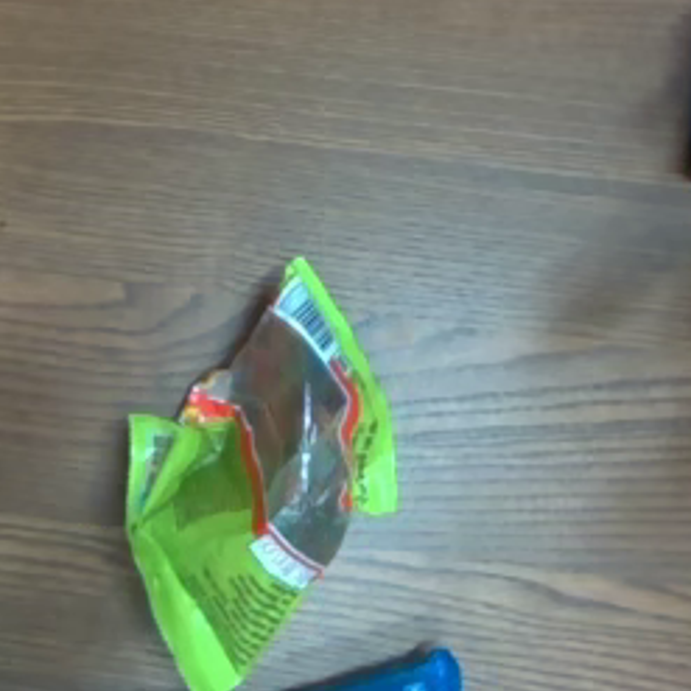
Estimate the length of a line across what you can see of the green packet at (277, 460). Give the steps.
Real size ≈ 14.6 cm
Edge pixels: (146, 587), (372, 370)
Size in pixels = √((372 − 146)² + (587 − 370)²) = 313 px
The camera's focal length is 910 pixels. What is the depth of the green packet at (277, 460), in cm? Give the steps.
Depth = focal length × real size / size in pixels = 910 × 14.6 / 313 = 42.4 cm
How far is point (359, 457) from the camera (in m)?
0.435
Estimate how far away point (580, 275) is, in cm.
49.8
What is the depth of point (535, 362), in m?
0.485
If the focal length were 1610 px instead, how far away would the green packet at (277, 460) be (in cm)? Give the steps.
Depth = focal length × real size / size in pixels = 1610 × 14.6 / 313 = 75.1 cm
